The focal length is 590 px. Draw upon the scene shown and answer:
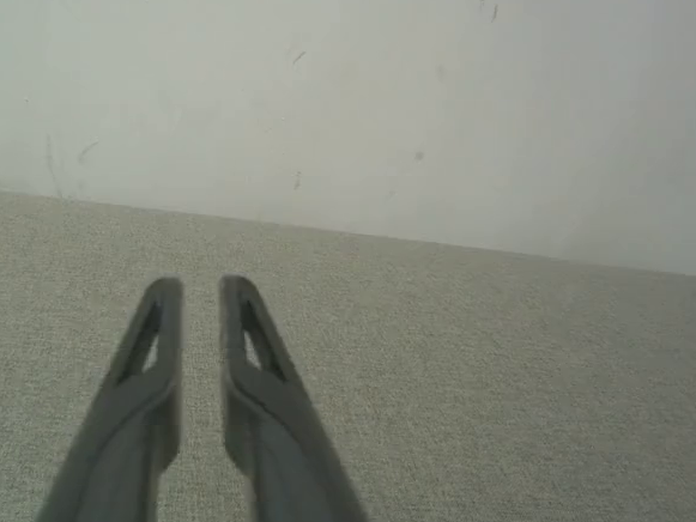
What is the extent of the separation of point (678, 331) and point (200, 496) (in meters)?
0.397

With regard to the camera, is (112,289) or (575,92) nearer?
(112,289)

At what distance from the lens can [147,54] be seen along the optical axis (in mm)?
532

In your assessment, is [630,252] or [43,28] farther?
[630,252]

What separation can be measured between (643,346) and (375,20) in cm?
35.4

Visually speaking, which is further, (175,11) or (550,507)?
(175,11)

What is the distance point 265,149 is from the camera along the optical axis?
0.612 metres

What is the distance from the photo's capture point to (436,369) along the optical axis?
35.2cm

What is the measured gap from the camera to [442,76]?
61.3 cm

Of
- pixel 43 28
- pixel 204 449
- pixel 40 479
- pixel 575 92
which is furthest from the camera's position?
pixel 575 92

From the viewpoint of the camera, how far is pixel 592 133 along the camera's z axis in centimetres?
68.8

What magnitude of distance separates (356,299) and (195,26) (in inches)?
12.42

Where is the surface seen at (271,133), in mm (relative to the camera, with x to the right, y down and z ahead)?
(-78, -132, 605)

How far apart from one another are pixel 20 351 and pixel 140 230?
0.543 ft

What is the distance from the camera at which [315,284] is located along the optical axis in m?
0.404

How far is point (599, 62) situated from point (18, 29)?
1.905 feet

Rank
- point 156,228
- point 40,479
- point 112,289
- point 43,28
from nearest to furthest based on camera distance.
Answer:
point 40,479
point 112,289
point 156,228
point 43,28

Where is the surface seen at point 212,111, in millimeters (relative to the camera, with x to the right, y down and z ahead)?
(-135, -150, 577)

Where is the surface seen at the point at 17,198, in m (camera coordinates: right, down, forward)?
(-0.262, -0.048, 0.429)

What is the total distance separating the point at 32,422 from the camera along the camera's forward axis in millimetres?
239

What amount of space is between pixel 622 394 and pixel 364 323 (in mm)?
151

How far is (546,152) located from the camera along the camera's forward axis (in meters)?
0.688

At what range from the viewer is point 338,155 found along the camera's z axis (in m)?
0.634
